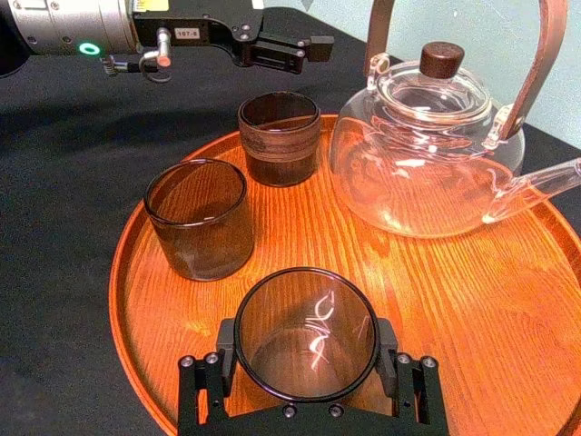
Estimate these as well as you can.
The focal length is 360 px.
1. Give me the difference in range between the spot at pixel [28, 133] and the spot at pixel [188, 34], the first being farther. (in cm) Answer in JSON.
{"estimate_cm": 12.9}
2. Depth of the spot at pixel [556, 104] from the viewer in cm? Answer in JSON.
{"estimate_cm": 37.4}
3. For this image, determine the depth of the spot at pixel [365, 153]. (in cm) Answer in JSON.
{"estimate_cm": 25.8}
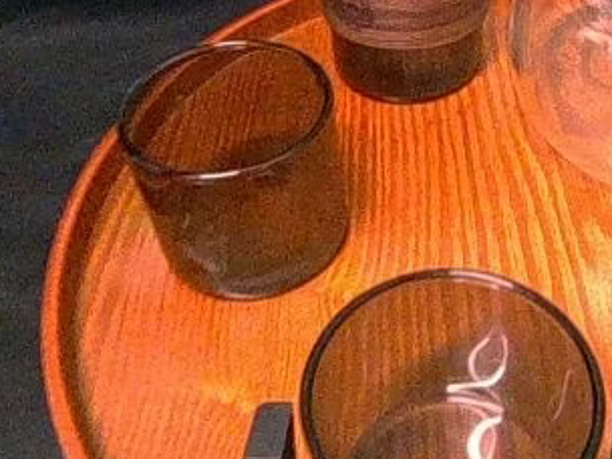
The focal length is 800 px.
4. Give me the difference in range between the spot at pixel [339, 270] and the spot at pixel [274, 425], the first being farther. (in cm) Answer in JSON.
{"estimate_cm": 10.4}
5. Depth of the spot at pixel [15, 103] from the viewer in cm? Answer in JSON.
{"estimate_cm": 37.5}
6. For this image, determine the depth of the spot at pixel [449, 75]. (in cm) Answer in JSON.
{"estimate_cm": 32.5}
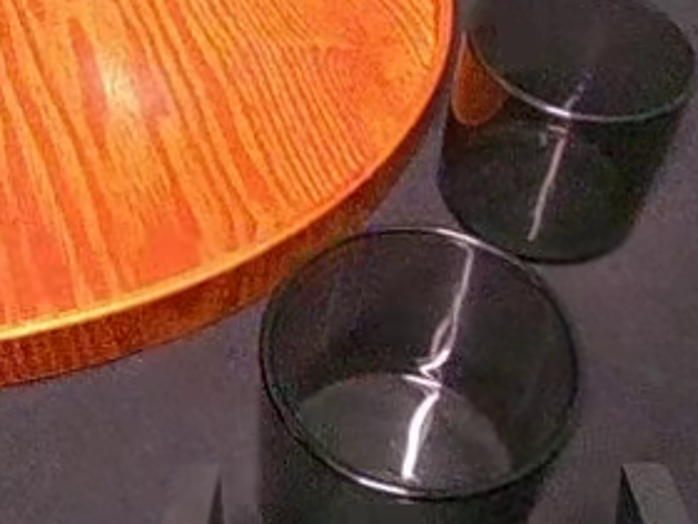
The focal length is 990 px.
7. Depth of the spot at pixel [649, 11] from the viewer in cm? Answer in JSON.
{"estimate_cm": 28.3}
8. For this image, determine the depth of the spot at pixel [253, 208]. (in cm) Answer in JSON.
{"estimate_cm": 29.2}
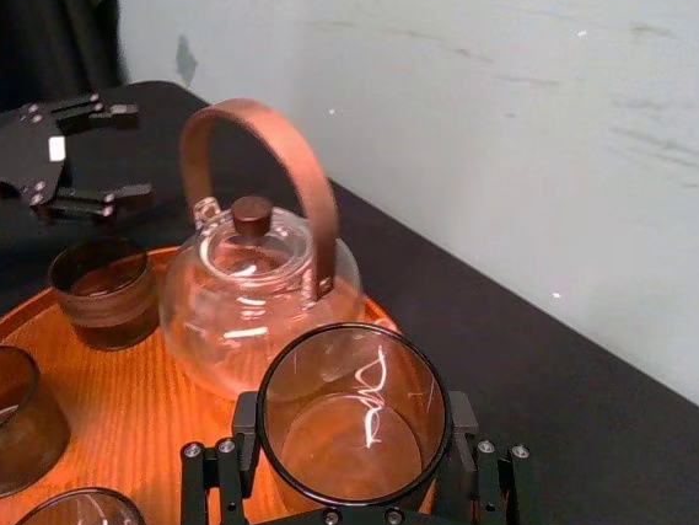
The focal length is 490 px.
9. Depth of the spot at pixel [20, 202] from the viewer in cm? Answer in JSON.
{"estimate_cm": 51.2}
10. For this image, determine the depth of the spot at pixel [11, 502]. (in cm) Answer in JSON.
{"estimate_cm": 27.1}
